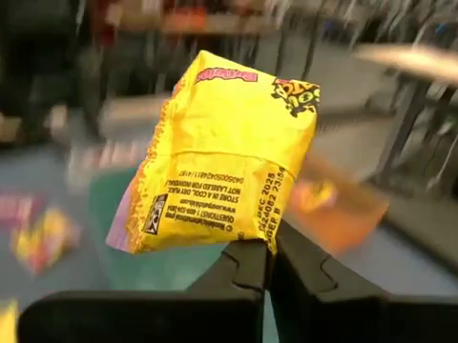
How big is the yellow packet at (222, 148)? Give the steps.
Real size ≈ 6.0 cm
Endpoints: (191, 244), (250, 68)
Size in pixels = √((250 - 191)² + (244 - 68)²) = 186 px
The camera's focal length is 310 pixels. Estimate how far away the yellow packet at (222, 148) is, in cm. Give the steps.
Depth = focal length · real size / size in pixels = 310 · 6.0 / 186 = 10.0 cm
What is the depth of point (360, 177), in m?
2.244
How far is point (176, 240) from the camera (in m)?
0.090
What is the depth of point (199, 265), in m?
0.422
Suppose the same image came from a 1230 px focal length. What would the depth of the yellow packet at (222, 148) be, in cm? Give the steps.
Depth = focal length · real size / size in pixels = 1230 · 6.0 / 186 = 39.7 cm
